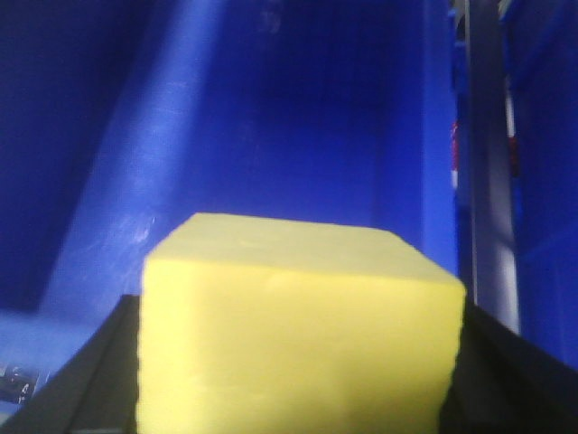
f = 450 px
> Give a pixel on any bin, and its distance along the optical axis in inches.
(x=271, y=117), 18.5 in
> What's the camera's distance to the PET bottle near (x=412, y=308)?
no PET bottle visible
